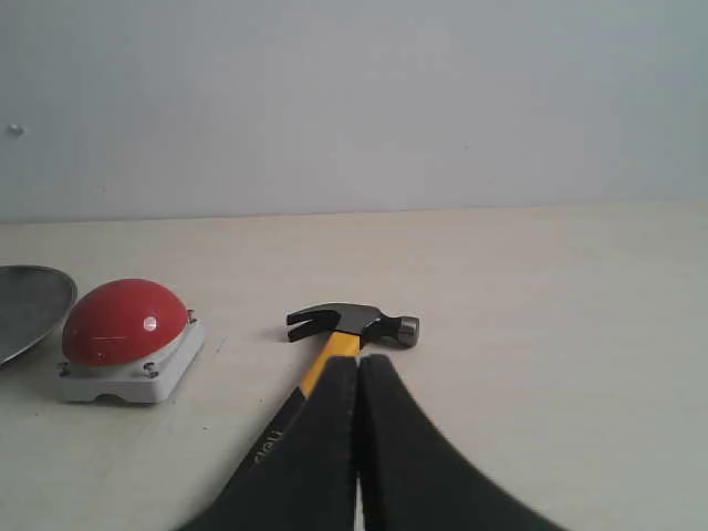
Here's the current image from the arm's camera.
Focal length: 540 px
Say whether the red button near (x=123, y=321) is left of the gripper. Yep.
how far is the hand from the hammer near (x=352, y=323) at the finger tips
Measure in inches. Round it. Digits only. 13
What's the approach distance from the fingertips to the red button near (x=123, y=321)? Measure in inches. Round it. Digits only. 10
